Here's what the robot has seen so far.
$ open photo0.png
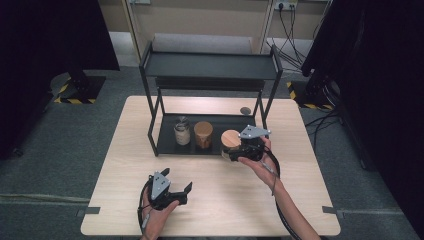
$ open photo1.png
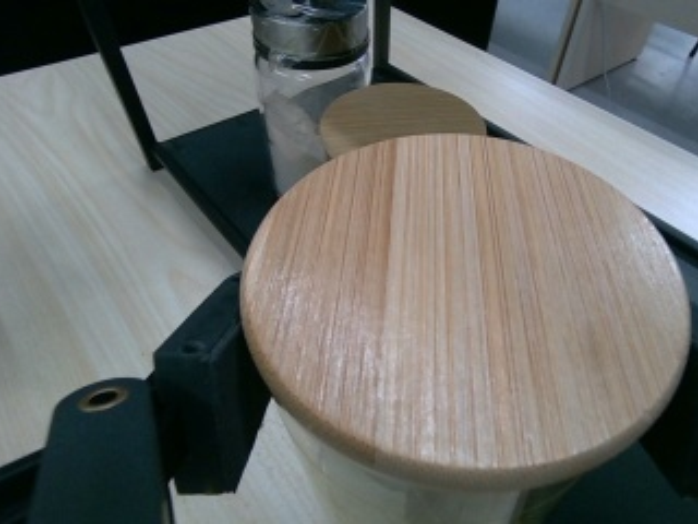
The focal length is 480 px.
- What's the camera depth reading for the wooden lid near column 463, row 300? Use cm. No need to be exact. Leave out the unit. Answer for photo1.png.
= 7
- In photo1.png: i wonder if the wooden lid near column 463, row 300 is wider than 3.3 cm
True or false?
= True
